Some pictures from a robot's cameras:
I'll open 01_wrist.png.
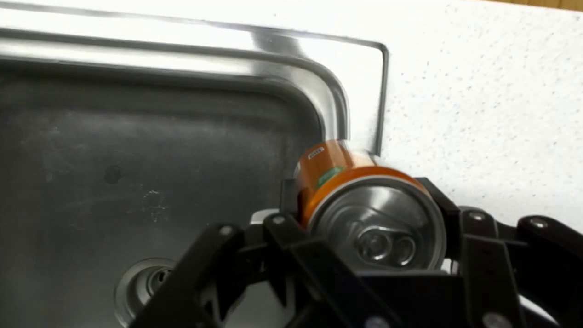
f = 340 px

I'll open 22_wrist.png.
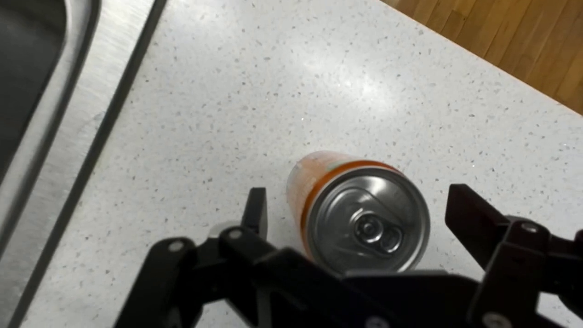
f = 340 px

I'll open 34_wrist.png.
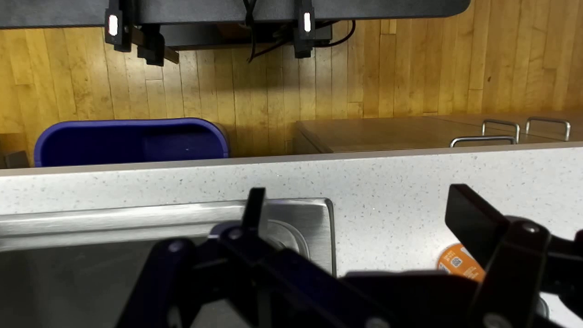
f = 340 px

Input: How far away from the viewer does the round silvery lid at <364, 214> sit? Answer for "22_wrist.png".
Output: Approx. 158 mm
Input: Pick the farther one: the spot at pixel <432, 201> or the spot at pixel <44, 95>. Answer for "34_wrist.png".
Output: The spot at pixel <44, 95>
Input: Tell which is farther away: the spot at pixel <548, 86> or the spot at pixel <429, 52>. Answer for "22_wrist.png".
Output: The spot at pixel <548, 86>
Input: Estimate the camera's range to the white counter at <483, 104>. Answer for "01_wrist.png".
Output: Approx. 311 mm
